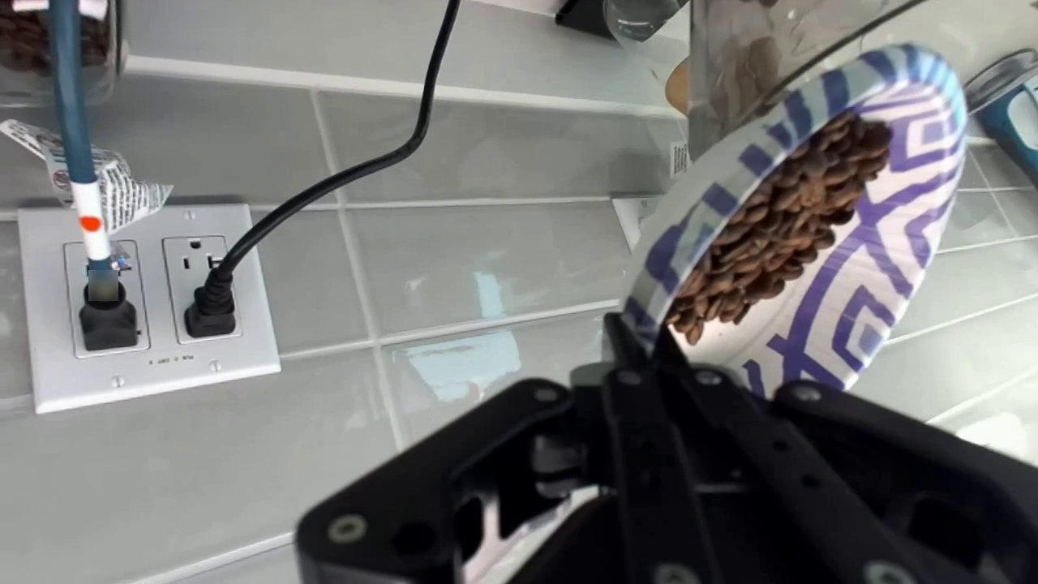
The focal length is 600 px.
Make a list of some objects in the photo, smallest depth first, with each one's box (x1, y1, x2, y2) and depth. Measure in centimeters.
- black power cord: [186, 0, 461, 337], 32.2 cm
- clear container: [0, 0, 123, 107], 33.8 cm
- white electrical outlet: [19, 204, 281, 413], 35.2 cm

